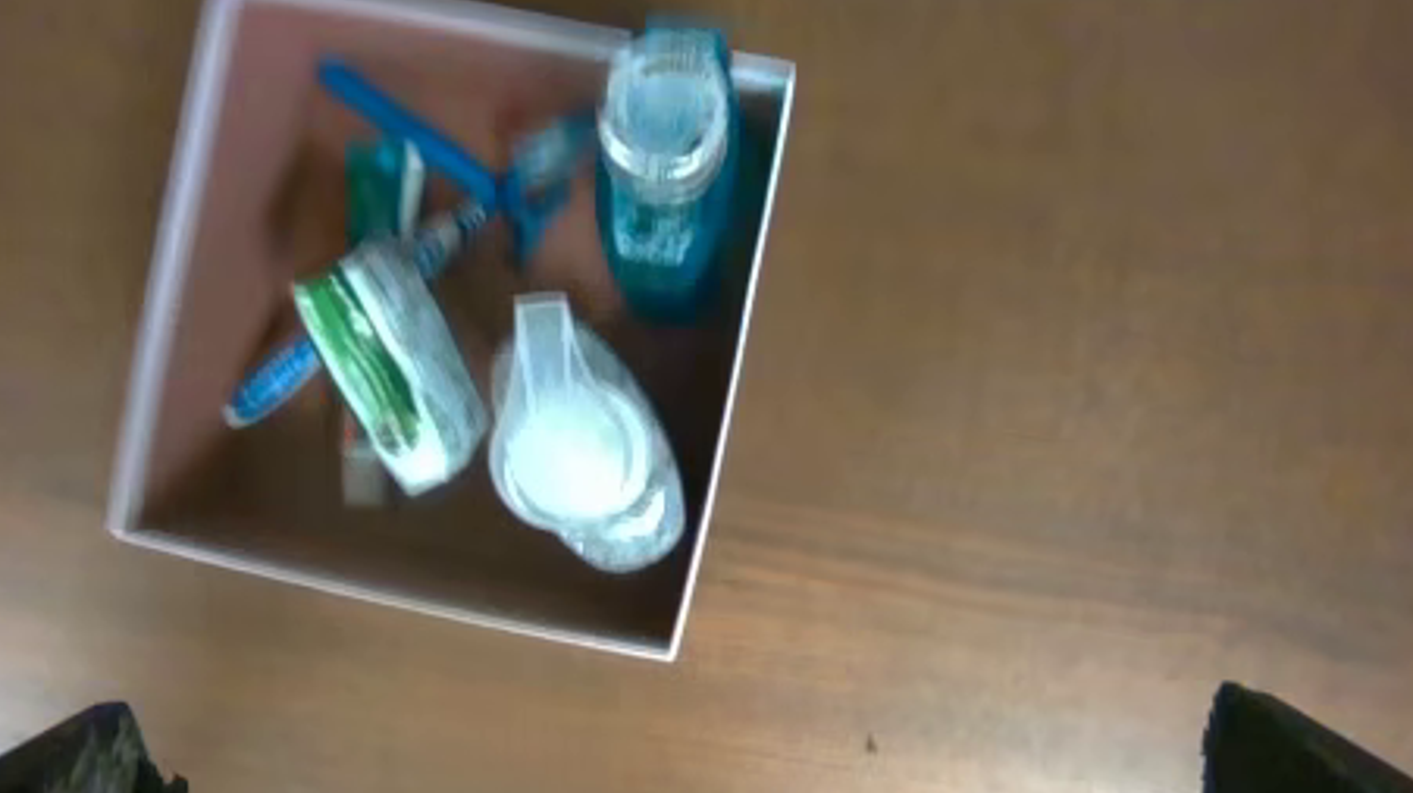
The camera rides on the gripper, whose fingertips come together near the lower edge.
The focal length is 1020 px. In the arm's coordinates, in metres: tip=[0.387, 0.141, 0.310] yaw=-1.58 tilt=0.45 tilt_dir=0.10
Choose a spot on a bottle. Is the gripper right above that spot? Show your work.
Bottle: pixel (587, 474)
Spot straight below the gripper: (673, 515)
Error right in the picture ≈ -0.021 m
Error up in the picture ≈ 0.015 m
Picture right, in the arm's axes = (cos(yaw), sin(yaw)) = (cos(-1.58), sin(-1.58)) = (-0.009, -1.000)
Picture up, in the arm's axes = (-sin(yaw), cos(yaw)) = (1.000, -0.009)
Move = error right × picture right + error up × picture up = -0.021 × (-0.009, -1.000) + 0.015 × (1.000, -0.009) = (0.015, 0.021) m
New position = tip + move = (0.387, 0.141) + (0.015, 0.021) = (0.402, 0.162) m
Distance to move = √(0.015² + 0.021²) = 0.026 m
Lined up (within 0.02 m)? 0.026 ≥ 0.02, so no
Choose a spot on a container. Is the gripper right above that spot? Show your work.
Container: pixel (224, 496)
Spot straight below the gripper: (673, 515)
Error right in the picture ≈ -0.182 m
Error up in the picture ≈ -0.006 m
Picture right, in the arm's axes = (cos(yaw), sin(yaw)) = (cos(-1.58), sin(-1.58)) = (-0.009, -1.000)
Picture up, in the arm's axes = (-sin(yaw), cos(yaw)) = (1.000, -0.009)
Move = error right × picture right + error up × picture up = -0.182 × (-0.009, -1.000) + (-0.006) × (1.000, -0.009) = (-0.004, 0.182) m
New position = tip + move = (0.387, 0.141) + (-0.004, 0.182) = (0.383, 0.323) m
Distance to move = √((-0.004)² + 0.182²) = 0.182 m
Lined up (within 0.02 m)? 0.182 ≥ 0.02, so no
